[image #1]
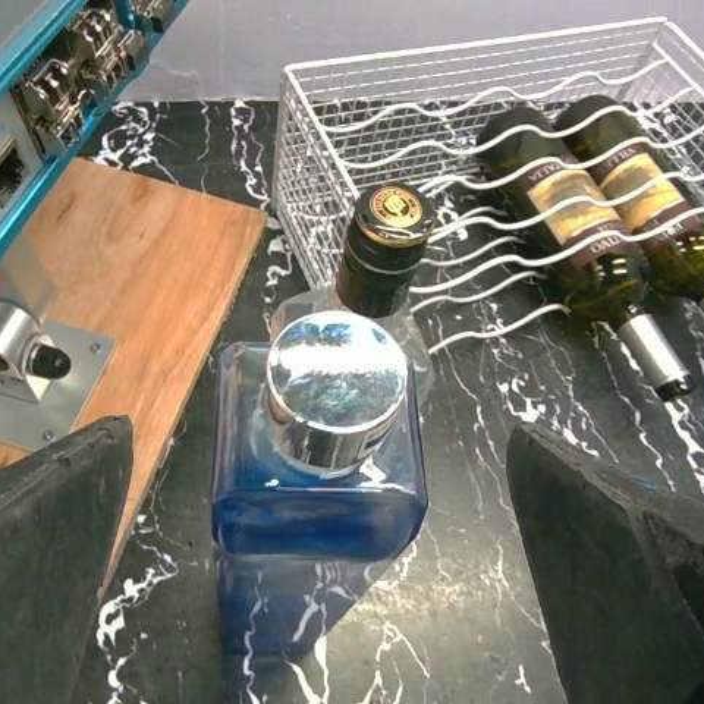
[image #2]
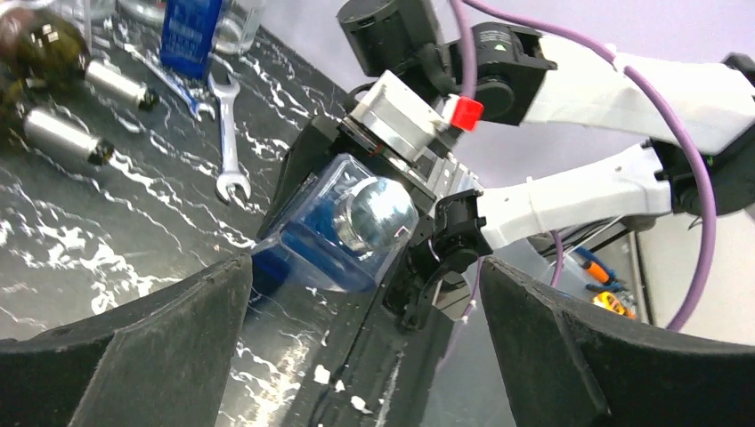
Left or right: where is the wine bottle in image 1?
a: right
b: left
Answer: a
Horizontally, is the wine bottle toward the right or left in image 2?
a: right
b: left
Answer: b
